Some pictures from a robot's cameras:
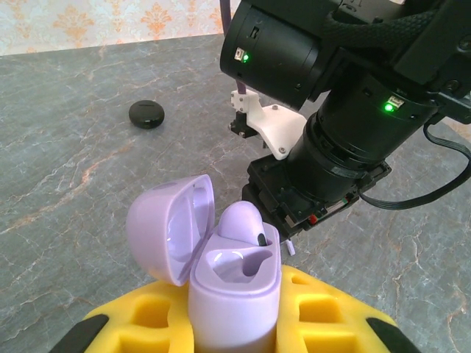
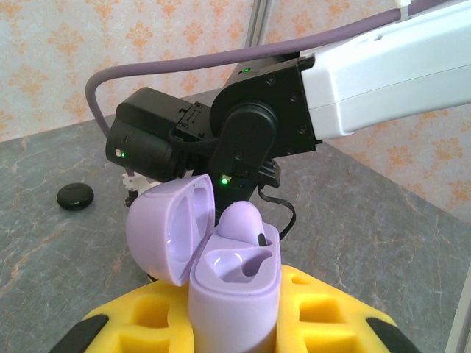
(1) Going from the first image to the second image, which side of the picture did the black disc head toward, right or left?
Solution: Left
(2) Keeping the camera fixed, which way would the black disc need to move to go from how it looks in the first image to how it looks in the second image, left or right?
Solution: Left
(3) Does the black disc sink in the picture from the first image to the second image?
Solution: Yes
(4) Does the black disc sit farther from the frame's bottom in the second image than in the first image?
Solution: No
